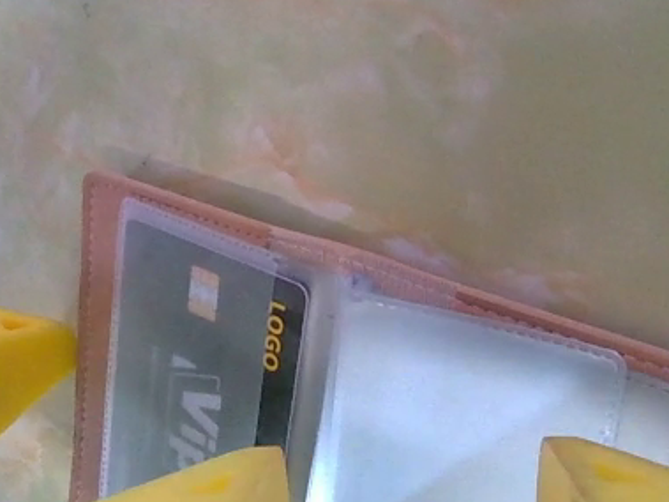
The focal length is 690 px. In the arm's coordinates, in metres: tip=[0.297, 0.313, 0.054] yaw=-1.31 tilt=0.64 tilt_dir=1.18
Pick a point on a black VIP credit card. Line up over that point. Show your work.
Black VIP credit card: at (207, 331)
Spot straight below the gripper: (513, 393)
Error right in the image ≈ -0.069 m
Error up in the image ≈ 0.007 m
Image right, in the arm's axes = (cos(yaw), sin(yaw)) = (cos(-1.31), sin(-1.31)) = (0.258, -0.966)
Image up, in the arm's axes = (-sin(yaw), cos(yaw)) = (0.966, 0.258)
Move = error right × image right + error up × image up = -0.069 × (0.258, -0.966) + 0.007 × (0.966, 0.258) = (-0.011, 0.068) m
Target = tip + move = (0.297, 0.313) + (-0.011, 0.068) = (0.286, 0.381) m
Length of the move = √((-0.011)² + 0.068²) = 0.069 m
Lined up before the move (within 0.02 m)? 0.069 ≥ 0.02, so no
